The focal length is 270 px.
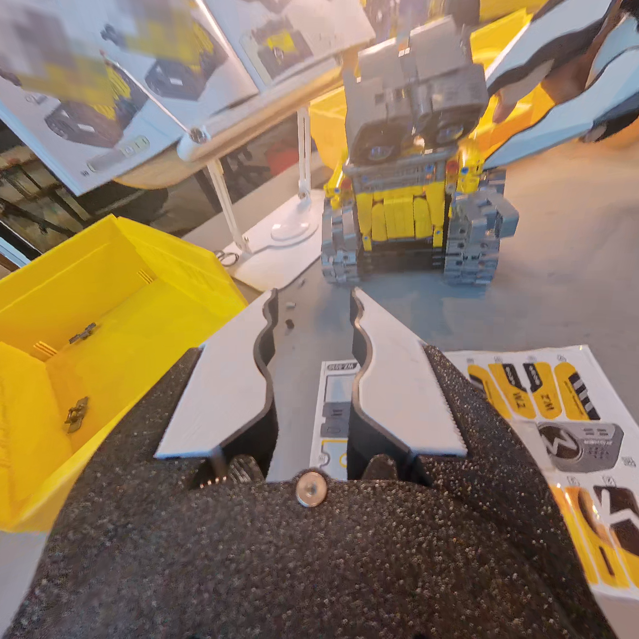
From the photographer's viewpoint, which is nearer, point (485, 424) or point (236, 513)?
point (236, 513)

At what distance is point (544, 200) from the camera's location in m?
0.294

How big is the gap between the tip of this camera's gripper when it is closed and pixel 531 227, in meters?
0.260

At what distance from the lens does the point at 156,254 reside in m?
0.334

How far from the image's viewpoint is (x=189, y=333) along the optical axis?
0.315 meters

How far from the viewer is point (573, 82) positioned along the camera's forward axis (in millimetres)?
213

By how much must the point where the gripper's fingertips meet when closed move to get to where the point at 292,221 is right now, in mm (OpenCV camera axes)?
(-41, -135, 255)

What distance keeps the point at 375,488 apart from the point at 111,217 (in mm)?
468

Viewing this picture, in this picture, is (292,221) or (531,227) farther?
(292,221)

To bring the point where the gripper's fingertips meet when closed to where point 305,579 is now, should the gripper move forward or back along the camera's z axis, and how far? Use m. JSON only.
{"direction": "back", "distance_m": 0.111}

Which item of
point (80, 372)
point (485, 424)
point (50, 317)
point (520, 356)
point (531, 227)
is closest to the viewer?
point (485, 424)

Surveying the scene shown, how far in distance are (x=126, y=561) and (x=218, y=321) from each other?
28.8 centimetres

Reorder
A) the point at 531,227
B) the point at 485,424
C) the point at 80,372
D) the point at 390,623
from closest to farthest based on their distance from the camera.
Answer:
the point at 390,623, the point at 485,424, the point at 531,227, the point at 80,372

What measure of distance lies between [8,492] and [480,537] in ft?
0.912

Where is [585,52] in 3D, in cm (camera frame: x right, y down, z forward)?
(18.5, -18.6, 18.7)

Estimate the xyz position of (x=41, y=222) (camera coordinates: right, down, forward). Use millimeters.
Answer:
(-2834, -986, 2735)

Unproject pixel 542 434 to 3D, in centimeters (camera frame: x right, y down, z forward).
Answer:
(13.4, 6.9, 16.1)

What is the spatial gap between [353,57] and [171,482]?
44.7cm

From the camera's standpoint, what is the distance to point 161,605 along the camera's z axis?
3.9 cm

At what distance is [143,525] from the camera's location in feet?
0.159

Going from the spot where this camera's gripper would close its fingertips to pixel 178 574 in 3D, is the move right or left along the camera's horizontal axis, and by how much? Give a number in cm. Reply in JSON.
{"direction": "left", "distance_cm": 2.2}

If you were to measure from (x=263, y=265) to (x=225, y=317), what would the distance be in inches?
3.90

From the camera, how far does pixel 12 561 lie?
20.2 cm

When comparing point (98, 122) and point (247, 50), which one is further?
point (247, 50)

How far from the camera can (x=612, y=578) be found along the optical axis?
120 mm

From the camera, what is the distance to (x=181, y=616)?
3.8 centimetres

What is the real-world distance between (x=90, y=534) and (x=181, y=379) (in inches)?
1.52
